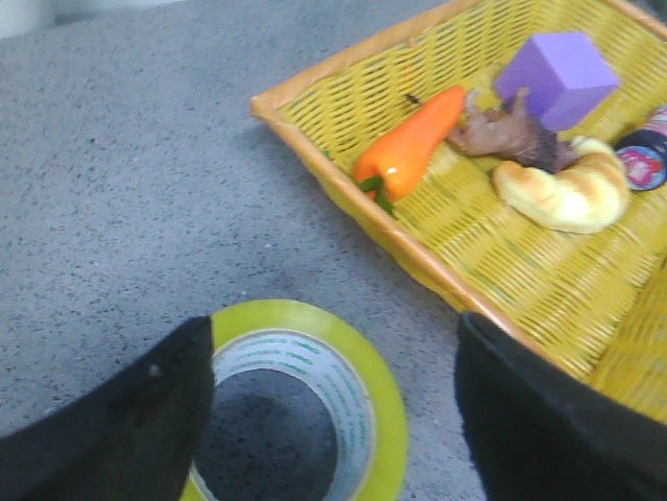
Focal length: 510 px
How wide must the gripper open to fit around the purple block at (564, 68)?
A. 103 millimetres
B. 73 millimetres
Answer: B.
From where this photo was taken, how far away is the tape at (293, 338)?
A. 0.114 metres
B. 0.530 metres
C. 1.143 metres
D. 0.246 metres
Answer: D.
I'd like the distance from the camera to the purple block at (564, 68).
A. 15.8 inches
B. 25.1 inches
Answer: A.
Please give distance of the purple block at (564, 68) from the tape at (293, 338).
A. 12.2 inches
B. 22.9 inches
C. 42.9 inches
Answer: A.
